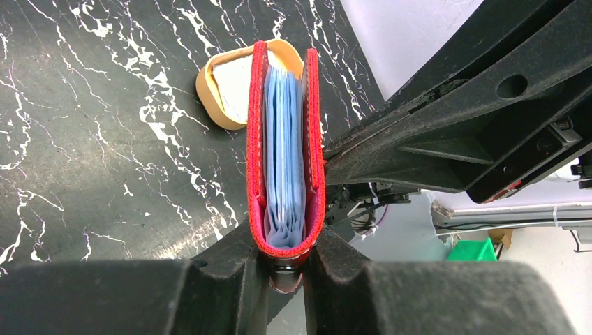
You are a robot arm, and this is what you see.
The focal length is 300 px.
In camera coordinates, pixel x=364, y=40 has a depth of 71.5 centimetres.
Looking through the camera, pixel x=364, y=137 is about 12.9 centimetres away.
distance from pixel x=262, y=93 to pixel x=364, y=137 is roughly 5.4 centimetres
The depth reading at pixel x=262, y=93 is 9.5 centimetres.
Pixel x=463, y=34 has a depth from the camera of 12.1 centimetres.
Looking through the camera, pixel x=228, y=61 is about 44.2 centimetres away.
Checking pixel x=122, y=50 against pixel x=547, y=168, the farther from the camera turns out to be pixel x=122, y=50.
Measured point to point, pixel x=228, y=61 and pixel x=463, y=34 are 37.4 centimetres apart.
